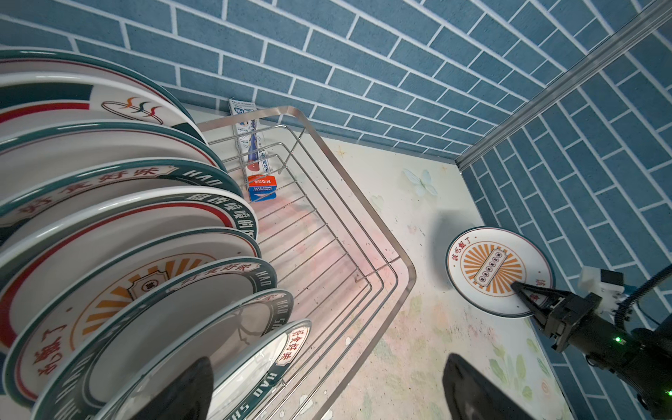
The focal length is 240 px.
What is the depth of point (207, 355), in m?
0.225
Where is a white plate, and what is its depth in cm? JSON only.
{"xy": [491, 257], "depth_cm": 47.4}
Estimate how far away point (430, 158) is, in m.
0.722
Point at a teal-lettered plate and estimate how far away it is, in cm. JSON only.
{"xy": [54, 198], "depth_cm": 12.9}
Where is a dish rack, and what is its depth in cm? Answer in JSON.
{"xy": [341, 263], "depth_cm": 42.5}
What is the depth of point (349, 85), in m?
0.470
